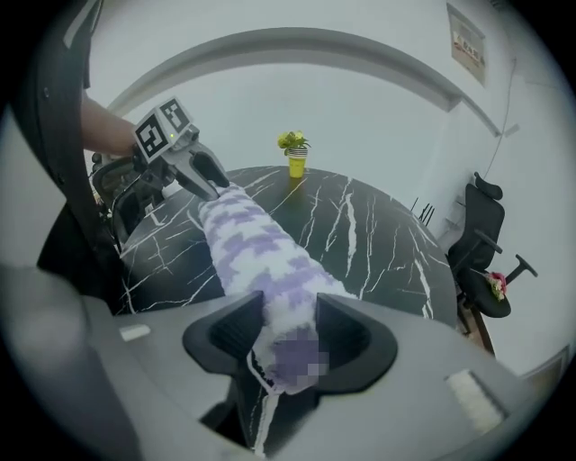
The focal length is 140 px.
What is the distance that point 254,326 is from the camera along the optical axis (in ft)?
0.304

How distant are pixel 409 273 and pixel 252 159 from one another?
1.008 metres

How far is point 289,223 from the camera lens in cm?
27.5

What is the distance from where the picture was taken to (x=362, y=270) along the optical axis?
19.3cm

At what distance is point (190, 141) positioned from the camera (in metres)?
0.186

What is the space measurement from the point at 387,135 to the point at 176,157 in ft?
3.506

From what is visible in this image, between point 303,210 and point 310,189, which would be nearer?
point 303,210

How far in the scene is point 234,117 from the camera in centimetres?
70.7

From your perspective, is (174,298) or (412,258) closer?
(174,298)

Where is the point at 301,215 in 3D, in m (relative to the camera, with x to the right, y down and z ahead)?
(0.021, -0.025, 0.300)

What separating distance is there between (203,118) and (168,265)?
1.069 m

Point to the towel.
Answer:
(271, 262)

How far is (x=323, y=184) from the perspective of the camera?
463 mm

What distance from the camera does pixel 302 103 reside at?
0.640 metres

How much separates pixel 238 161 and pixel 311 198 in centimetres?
79.3

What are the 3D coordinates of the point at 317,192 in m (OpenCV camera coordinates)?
(0.078, -0.106, 0.405)

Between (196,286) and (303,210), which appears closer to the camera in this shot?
(196,286)

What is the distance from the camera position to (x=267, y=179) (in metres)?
0.469
